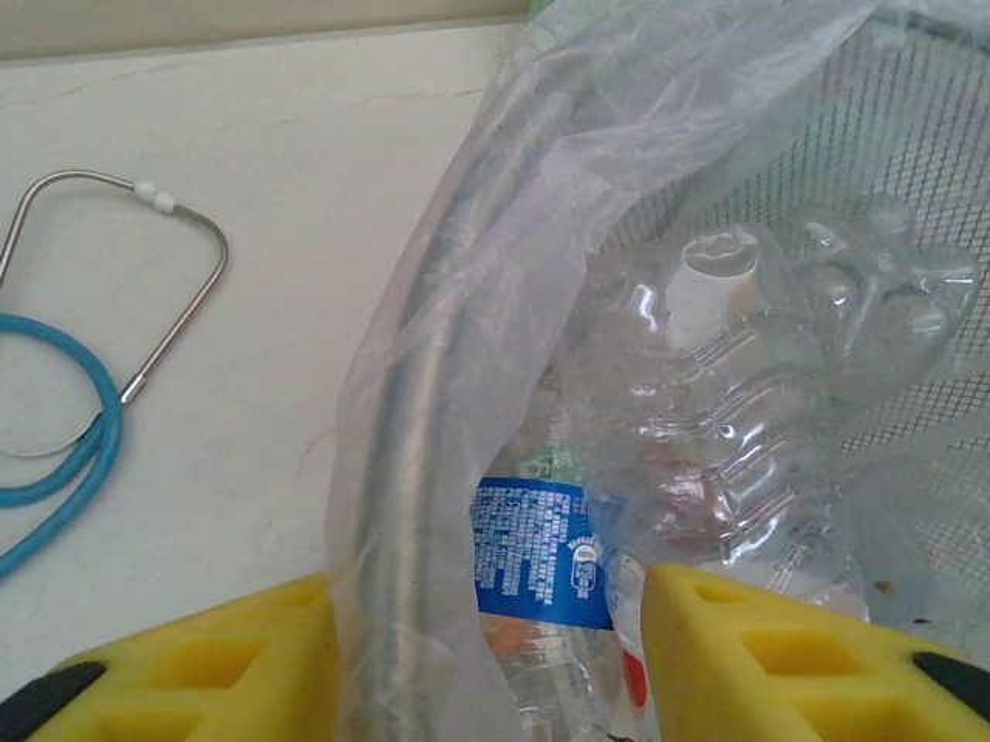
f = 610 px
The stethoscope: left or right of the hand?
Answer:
left
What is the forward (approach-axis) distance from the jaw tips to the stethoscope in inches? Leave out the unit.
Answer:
7.4
